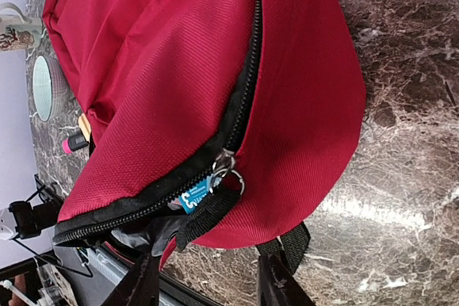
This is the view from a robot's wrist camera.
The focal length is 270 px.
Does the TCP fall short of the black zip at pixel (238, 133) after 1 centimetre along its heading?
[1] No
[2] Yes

2

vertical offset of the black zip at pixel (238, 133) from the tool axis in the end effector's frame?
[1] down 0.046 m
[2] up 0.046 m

2

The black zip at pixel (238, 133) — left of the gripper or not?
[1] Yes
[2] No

2

